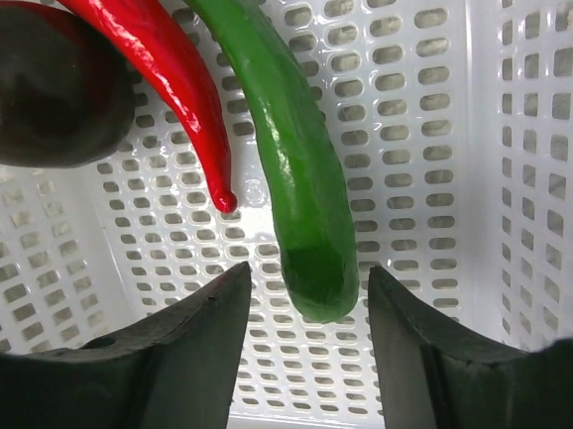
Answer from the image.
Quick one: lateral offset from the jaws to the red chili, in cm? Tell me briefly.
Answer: Should be 6.3cm left.
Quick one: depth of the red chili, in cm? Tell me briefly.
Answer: Its depth is about 13.7cm.
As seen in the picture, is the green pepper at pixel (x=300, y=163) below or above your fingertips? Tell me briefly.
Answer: The green pepper at pixel (x=300, y=163) appears above the fingertips in the picture.
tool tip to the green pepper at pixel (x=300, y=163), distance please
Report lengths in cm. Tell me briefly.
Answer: I estimate 4.3cm.
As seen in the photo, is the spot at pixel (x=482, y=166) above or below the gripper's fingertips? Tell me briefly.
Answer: In the photo, the spot at pixel (x=482, y=166) is above the gripper's fingertips.
